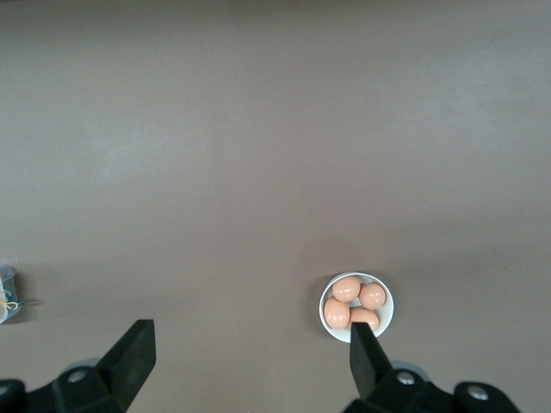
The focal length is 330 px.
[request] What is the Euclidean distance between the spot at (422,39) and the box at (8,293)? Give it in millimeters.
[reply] ~818 millimeters
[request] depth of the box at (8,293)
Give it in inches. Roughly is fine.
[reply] About 23 inches from the camera.
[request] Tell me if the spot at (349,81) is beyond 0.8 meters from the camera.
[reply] no
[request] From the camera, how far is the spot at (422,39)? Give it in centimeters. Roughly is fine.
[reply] I'd say 53 centimeters.
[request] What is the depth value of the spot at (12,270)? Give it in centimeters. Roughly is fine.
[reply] It's about 59 centimeters away.
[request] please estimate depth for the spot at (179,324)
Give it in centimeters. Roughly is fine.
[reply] About 60 centimeters from the camera.
